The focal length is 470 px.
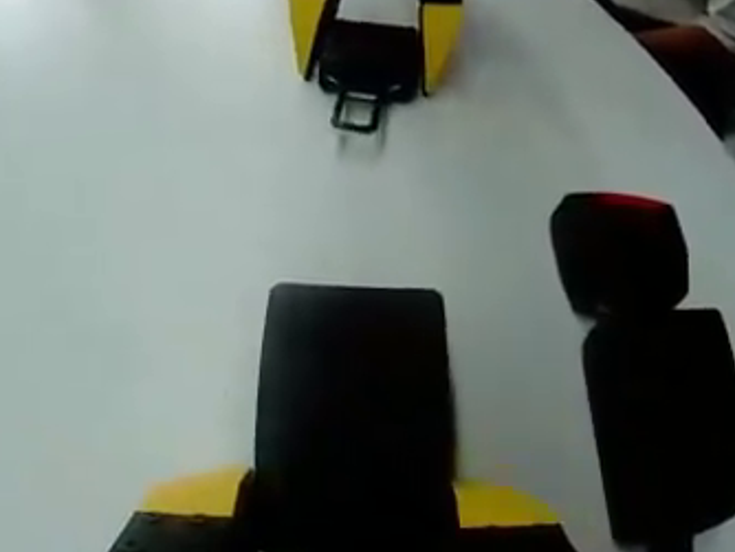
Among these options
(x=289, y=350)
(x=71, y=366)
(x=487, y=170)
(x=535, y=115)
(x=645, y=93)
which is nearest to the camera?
(x=289, y=350)

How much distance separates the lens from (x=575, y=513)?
0.396ft

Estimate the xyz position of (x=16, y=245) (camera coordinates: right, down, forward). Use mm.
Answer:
(-153, -12, 161)

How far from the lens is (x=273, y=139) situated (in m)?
0.202

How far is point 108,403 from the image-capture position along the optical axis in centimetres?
13.0

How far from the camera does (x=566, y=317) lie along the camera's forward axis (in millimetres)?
160

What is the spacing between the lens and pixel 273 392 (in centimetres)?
10.5

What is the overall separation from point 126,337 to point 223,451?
0.053 metres

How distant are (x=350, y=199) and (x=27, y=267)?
13.9 cm

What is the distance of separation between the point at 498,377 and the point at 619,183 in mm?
127

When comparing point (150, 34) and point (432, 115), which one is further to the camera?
point (150, 34)

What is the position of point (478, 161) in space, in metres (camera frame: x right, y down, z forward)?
(0.051, -0.051, 0.202)

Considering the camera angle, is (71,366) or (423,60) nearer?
(71,366)

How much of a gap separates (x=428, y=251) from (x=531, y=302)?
0.141ft

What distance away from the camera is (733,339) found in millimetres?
158

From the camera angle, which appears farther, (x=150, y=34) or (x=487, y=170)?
(x=150, y=34)

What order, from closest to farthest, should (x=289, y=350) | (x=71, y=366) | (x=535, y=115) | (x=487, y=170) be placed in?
(x=289, y=350) < (x=71, y=366) < (x=487, y=170) < (x=535, y=115)

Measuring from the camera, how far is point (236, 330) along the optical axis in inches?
5.86

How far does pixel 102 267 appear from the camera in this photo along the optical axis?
15.8 cm

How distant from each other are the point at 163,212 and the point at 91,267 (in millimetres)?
37

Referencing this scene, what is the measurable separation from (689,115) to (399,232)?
248 mm

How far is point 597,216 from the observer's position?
15.2 centimetres

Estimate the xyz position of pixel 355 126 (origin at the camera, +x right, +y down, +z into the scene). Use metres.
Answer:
(-0.005, -0.068, 0.204)
